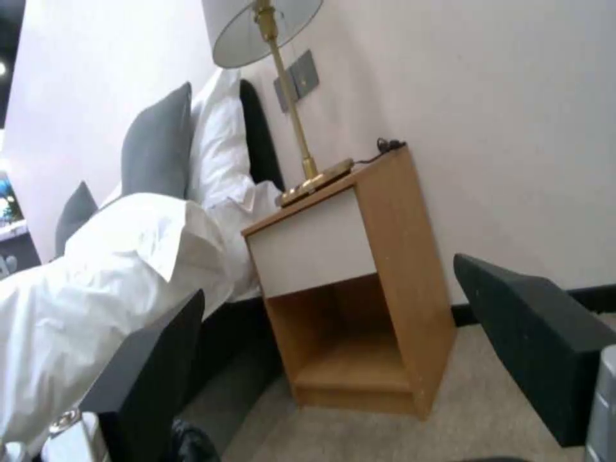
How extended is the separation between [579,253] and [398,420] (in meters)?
0.498

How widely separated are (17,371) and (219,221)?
1.668 ft

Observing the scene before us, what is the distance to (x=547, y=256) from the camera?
74.0 cm

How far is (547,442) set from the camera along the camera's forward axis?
521 mm

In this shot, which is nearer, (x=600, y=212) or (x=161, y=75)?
(x=600, y=212)

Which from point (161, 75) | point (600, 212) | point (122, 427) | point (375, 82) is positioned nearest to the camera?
point (122, 427)

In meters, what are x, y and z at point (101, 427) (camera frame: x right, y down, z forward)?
(-0.050, 0.037, 0.076)

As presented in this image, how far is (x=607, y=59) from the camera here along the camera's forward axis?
0.609 metres

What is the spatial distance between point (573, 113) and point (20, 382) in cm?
111.2

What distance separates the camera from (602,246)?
67.6cm

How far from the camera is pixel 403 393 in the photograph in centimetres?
70.3

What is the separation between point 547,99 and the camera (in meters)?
0.676

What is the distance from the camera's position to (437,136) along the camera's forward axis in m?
0.827

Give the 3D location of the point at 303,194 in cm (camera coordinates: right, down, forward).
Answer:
(-1.0, -5.9, 76.6)

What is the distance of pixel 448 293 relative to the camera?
0.878 m

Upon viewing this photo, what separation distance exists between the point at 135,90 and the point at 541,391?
1.915 metres

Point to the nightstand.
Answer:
[359,283]

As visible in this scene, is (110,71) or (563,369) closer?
(563,369)
